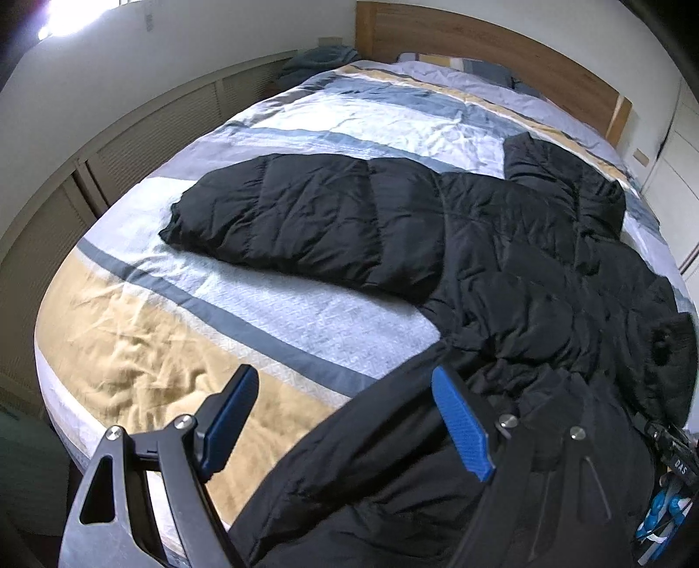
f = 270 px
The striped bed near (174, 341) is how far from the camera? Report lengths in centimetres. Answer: 23.6cm
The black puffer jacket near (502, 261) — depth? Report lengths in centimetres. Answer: 26.0cm
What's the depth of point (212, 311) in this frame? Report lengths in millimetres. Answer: 256mm
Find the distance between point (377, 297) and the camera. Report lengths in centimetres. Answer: 26.9cm
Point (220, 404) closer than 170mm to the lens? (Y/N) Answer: Y
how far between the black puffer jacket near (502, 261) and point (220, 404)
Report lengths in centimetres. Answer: 29.2cm
